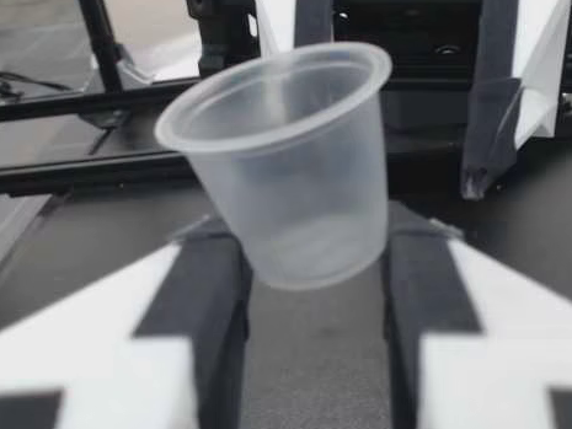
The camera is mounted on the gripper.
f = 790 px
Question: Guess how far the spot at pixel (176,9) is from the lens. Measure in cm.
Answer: 85.3 centimeters

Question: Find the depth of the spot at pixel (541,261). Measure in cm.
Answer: 45.8 centimeters

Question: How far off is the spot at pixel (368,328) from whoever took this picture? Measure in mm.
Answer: 432 millimeters

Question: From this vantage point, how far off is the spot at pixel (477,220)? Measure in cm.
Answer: 51.1 centimeters

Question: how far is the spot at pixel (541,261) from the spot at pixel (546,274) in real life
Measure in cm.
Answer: 1.5 centimeters

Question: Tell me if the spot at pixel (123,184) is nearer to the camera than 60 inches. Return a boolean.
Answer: true

